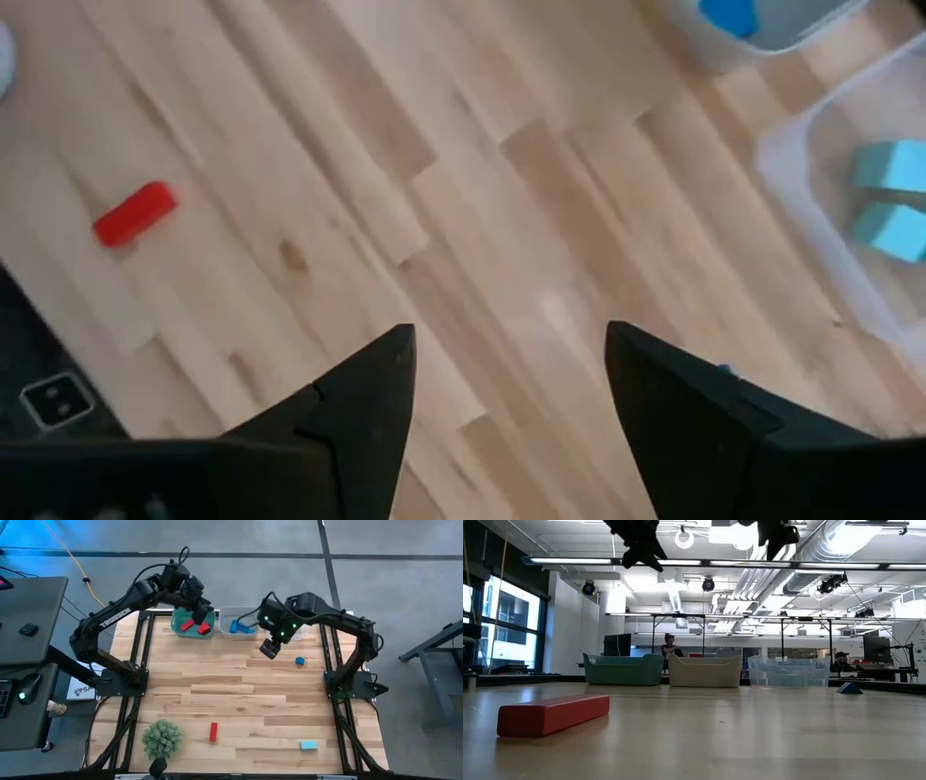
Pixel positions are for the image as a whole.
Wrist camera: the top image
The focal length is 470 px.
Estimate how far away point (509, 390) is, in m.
0.390
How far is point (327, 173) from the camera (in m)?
0.385
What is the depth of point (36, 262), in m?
0.436
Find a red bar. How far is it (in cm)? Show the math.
Location: (136, 212)
Edge pixels: (125, 200), (146, 230)
Size in the image = √((146 − 125)² + (230 − 200)²) = 37 px
Actual size ≈ 3.0 cm
Distance = focal length × actual size ÷ size in the image = 470 × 3.0 ÷ 37 = 38.1 cm
